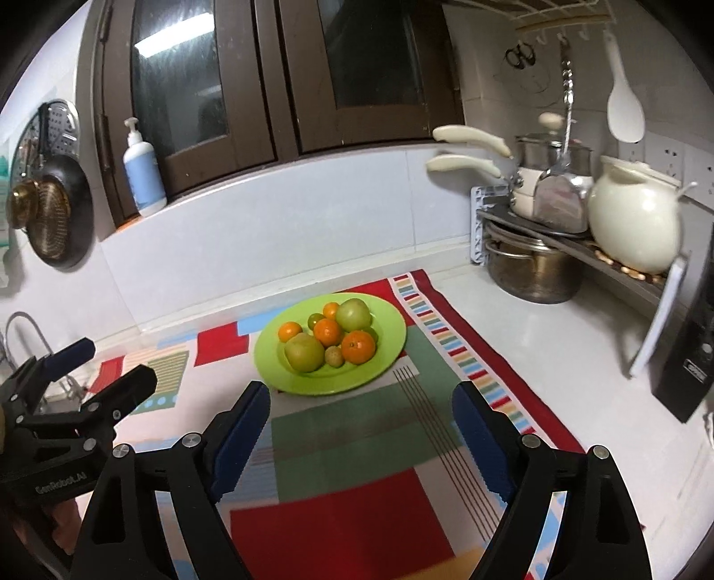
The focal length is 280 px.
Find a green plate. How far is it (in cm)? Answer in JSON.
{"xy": [276, 371], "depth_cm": 34.4}
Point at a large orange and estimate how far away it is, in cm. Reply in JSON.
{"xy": [358, 345], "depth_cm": 33.2}
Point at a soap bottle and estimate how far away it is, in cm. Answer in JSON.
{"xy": [155, 196], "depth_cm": 34.6}
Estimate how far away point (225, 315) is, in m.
0.459
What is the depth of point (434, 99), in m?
0.435
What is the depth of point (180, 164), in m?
0.375
